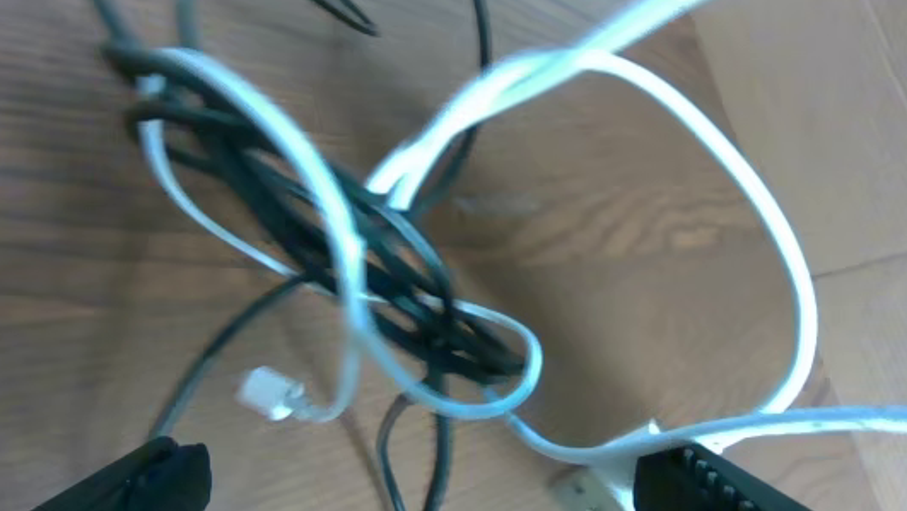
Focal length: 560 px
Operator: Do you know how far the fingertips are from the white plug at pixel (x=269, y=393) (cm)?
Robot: 16.2 cm
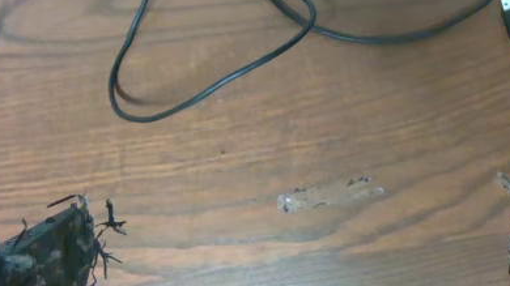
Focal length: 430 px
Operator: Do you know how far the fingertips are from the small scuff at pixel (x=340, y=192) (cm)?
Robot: 23.9 cm
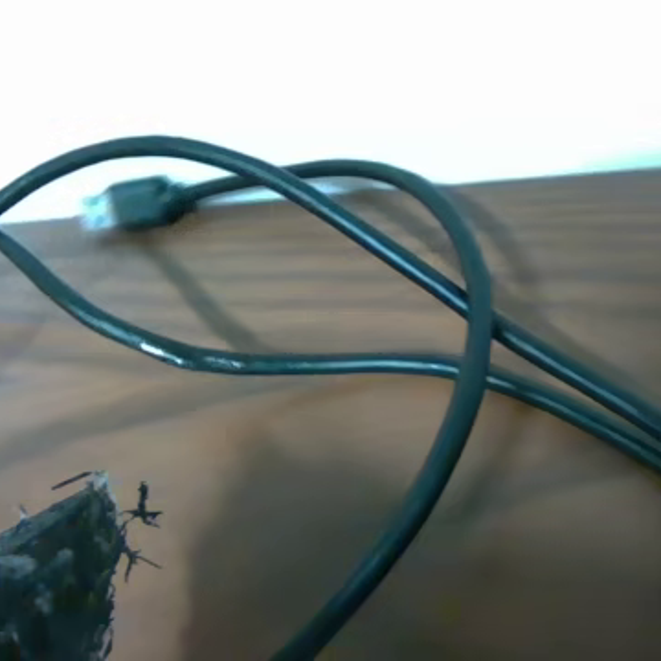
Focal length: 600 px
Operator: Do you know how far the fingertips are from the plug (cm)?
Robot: 13.0 cm
